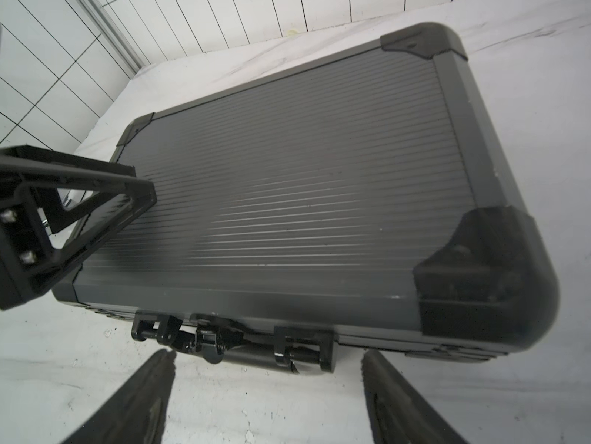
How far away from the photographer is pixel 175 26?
525 millimetres

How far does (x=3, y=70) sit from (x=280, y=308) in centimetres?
73.6

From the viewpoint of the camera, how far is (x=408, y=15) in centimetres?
38.0

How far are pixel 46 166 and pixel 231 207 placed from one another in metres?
0.104

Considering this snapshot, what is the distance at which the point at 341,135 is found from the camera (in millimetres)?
169

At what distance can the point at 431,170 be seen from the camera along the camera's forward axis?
13.8 cm

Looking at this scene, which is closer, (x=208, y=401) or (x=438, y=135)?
(x=438, y=135)

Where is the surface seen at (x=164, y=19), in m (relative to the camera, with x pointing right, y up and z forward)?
(-0.292, 0.420, 0.520)

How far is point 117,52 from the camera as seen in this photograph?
0.609 meters

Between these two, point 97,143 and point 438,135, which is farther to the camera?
point 97,143

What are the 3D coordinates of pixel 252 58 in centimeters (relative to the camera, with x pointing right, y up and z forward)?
(-9.0, 31.2, 50.0)

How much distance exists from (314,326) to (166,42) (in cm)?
70.5

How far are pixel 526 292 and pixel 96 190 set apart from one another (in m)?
0.219

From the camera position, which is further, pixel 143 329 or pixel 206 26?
pixel 206 26

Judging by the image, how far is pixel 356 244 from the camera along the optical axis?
13.1cm

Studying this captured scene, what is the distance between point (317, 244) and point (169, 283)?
10.0 cm

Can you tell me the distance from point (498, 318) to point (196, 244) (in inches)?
6.17

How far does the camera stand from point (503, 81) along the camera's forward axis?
0.925ft

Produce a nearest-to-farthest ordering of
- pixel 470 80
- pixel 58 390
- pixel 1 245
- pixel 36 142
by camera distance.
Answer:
pixel 1 245 < pixel 470 80 < pixel 58 390 < pixel 36 142

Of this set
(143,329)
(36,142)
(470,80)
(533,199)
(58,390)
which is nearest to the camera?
(470,80)

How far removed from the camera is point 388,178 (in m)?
0.143

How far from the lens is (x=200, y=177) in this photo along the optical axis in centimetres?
19.4

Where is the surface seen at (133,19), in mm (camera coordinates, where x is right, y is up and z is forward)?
(-387, 449, 548)
